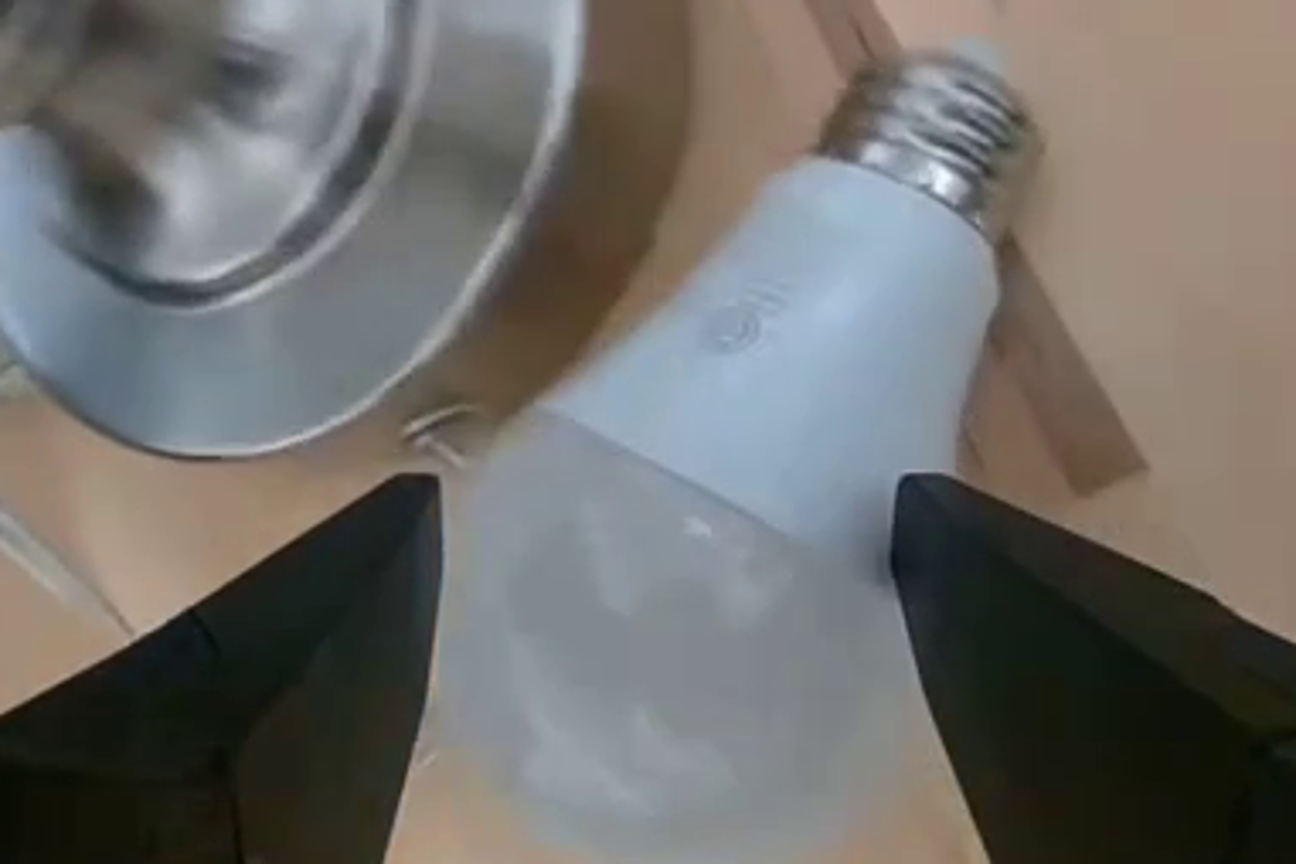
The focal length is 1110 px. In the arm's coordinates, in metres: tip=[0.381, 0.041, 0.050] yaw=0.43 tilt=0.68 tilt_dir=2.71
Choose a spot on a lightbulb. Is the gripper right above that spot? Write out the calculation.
Lightbulb: pixel (729, 474)
Going straight down, the gripper lands at: (707, 521)
Gap right in the image ≈ 0.002 m
Gap up in the image ≈ 0.005 m
Image right, in the arm's axes = (cos(yaw), sin(yaw)) = (cos(0.43), sin(0.43)) = (0.909, 0.417)
Image up, in the arm's axes = (-sin(yaw), cos(yaw)) = (-0.417, 0.909)
Move = gap right × image right + gap up × image up = 0.002 × (0.909, 0.417) + 0.005 × (-0.417, 0.909) = (0.000, 0.005) m
Target = tip + move = (0.381, 0.041) + (0.000, 0.005) = (0.381, 0.046) m
Length of the move = √(0.000² + 0.005²) = 0.005 m
Lined up (within 0.02 m)? 0.005 < 0.02, so yes
